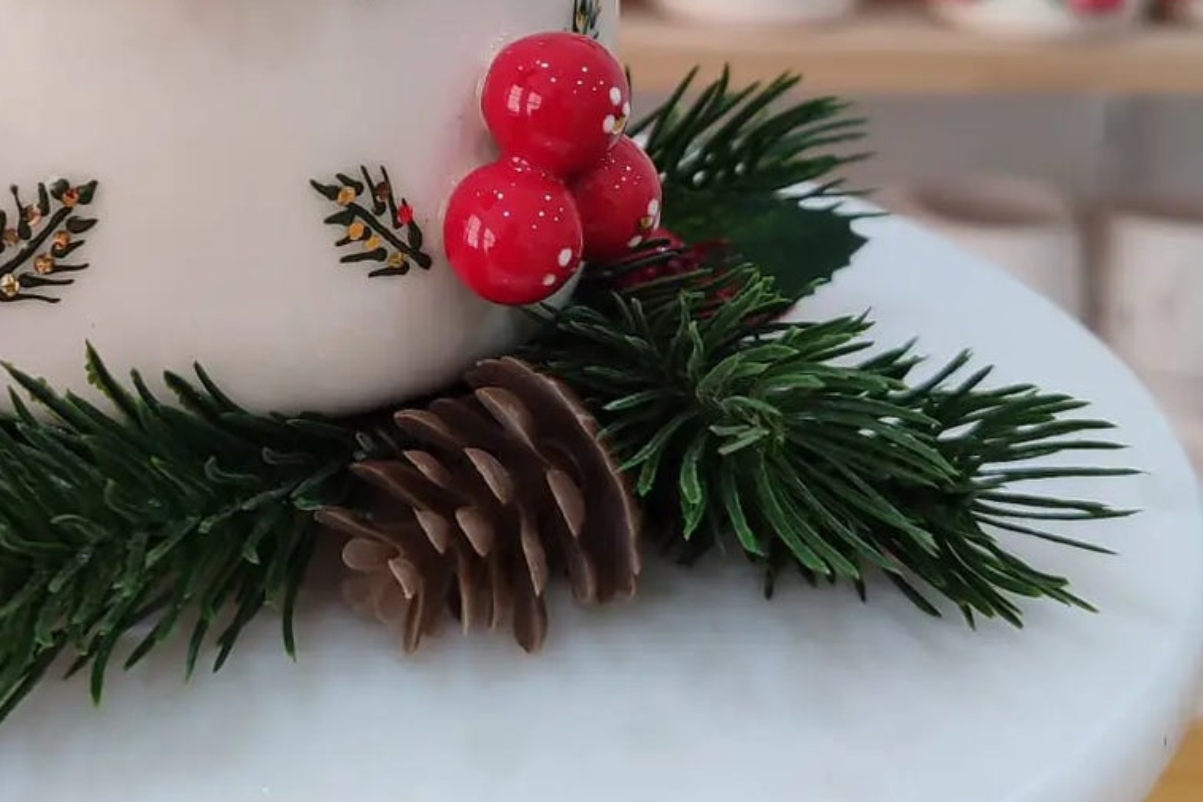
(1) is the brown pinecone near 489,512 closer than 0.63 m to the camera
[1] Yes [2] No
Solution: [1] Yes
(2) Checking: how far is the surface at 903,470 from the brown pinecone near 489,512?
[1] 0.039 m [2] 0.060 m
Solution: [1] 0.039 m
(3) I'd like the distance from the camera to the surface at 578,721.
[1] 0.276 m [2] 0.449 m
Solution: [1] 0.276 m
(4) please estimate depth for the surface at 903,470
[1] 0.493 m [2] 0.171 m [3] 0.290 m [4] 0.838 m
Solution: [3] 0.290 m
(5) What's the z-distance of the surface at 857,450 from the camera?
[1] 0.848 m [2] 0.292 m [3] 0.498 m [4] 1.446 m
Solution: [2] 0.292 m
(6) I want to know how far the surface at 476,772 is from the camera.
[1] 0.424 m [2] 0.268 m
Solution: [2] 0.268 m
